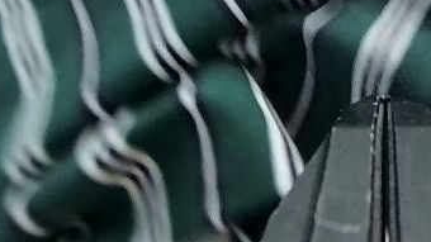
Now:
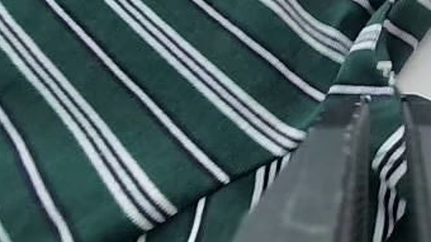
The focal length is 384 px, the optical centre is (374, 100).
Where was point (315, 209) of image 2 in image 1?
on the gripper
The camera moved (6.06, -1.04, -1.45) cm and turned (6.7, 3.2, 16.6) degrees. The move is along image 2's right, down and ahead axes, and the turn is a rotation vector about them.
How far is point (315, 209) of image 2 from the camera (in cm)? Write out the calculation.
Match in image 1: it moves with the camera, so can't triangulate
Estimated depth ≈ 6.0 cm
